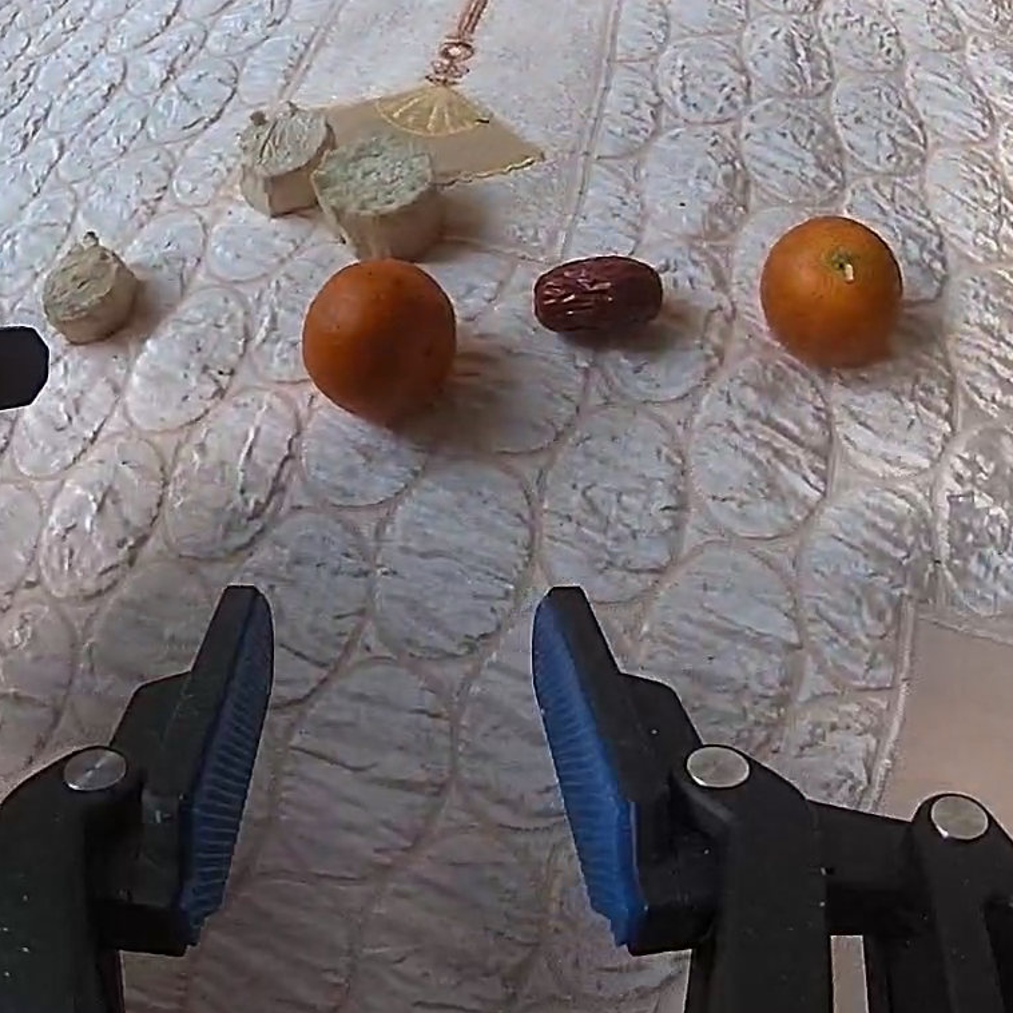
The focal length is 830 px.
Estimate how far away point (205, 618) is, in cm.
17.3
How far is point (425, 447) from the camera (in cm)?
18.2
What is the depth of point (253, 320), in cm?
21.4
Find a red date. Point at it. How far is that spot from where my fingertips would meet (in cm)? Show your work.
Where the fingertips would meet: pixel (394, 630), depth ≈ 12.9 cm
Red date: pixel (598, 294), depth ≈ 17.5 cm
Ahead = object depth − fingertip depth = 17.5 − 12.9 = 4.6 cm
Right of the fingertips ≈ 4.5 cm
Down from the fingertips ≈ -6.0 cm
Straight-line distance = √(ahead² + right² + down²) = √(4.6² + 4.5² + (-6.0)²) = 8.8 cm
